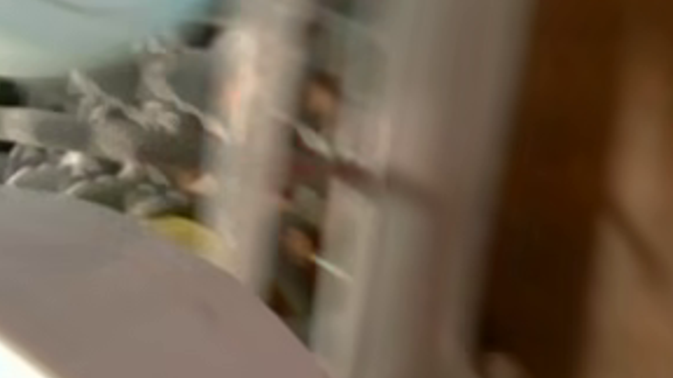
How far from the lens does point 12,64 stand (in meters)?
0.188

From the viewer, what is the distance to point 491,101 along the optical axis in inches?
8.46

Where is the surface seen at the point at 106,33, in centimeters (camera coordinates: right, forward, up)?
(-5.7, 19.7, 3.8)

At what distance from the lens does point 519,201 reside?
0.211 meters

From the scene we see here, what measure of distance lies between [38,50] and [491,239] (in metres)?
0.128

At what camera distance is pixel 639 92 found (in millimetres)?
190

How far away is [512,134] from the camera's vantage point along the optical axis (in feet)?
0.705

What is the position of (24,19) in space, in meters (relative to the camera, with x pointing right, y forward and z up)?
(-0.070, 0.181, 0.038)

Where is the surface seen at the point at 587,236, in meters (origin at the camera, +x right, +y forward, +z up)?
(0.066, 0.196, -0.013)

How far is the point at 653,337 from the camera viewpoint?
0.182 meters

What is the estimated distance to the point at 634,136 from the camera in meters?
0.190

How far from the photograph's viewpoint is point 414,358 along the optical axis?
199 millimetres

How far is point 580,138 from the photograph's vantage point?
0.200 meters
